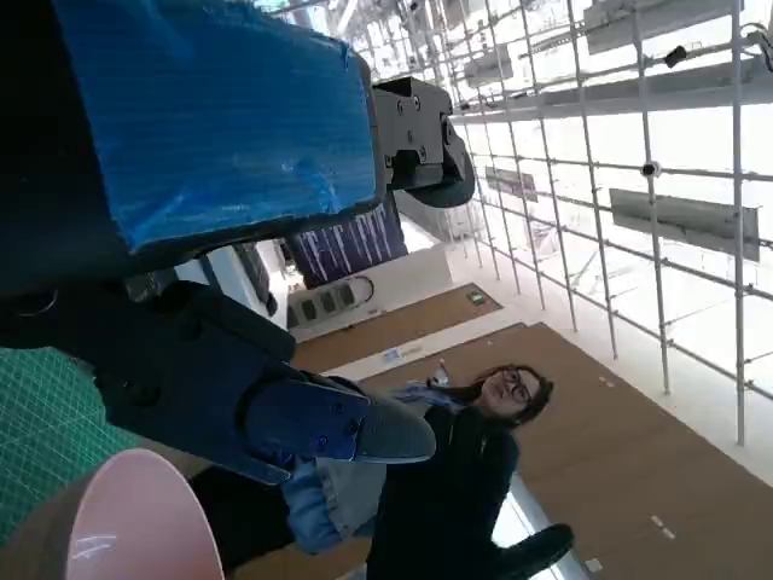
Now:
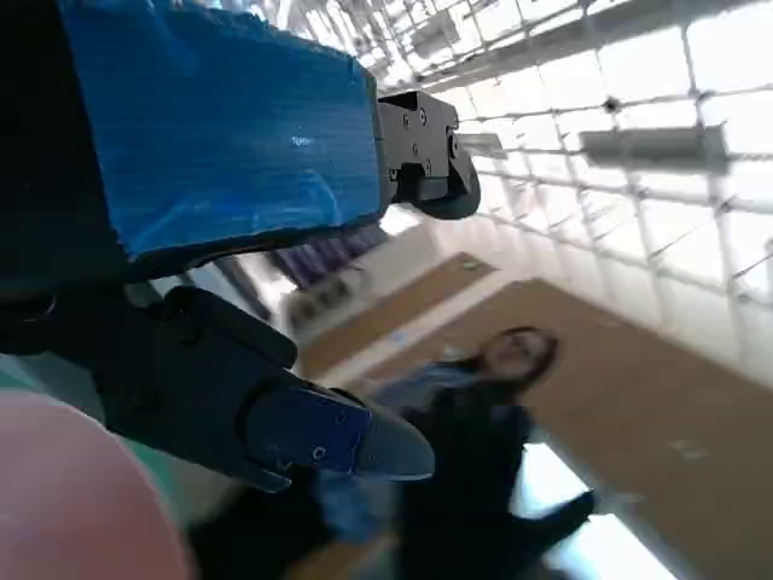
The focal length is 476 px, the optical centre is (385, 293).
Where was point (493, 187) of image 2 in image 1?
[517, 227]
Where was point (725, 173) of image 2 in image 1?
[752, 257]
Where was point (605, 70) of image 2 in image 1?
[651, 133]
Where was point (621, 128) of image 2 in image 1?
[655, 193]
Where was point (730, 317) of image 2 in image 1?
[736, 402]
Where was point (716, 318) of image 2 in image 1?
[721, 400]
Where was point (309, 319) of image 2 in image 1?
[311, 320]
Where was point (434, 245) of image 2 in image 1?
[443, 271]
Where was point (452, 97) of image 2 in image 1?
[493, 131]
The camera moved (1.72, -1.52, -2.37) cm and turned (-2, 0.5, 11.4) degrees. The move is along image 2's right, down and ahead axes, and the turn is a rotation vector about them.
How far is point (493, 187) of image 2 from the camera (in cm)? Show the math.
Same point in image 1: (517, 227)
Lens distortion: small
With the camera's turn undone = (517, 227) rotated by (2, -0.5, -11.4) degrees = (496, 186)
Shift in x = 496 − 493 = 3 px, too small to triangulate
Estimated depth ≈ 437.0 cm
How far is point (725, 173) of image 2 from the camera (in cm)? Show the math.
Same point in image 1: (752, 257)
Lens distortion: small
With the camera's turn undone = (752, 257) rotated by (2, -0.5, -11.4) degrees = (732, 169)
Shift in x = 732 − 725 = 7 px, too small to triangulate
Estimated depth ≈ 229.3 cm
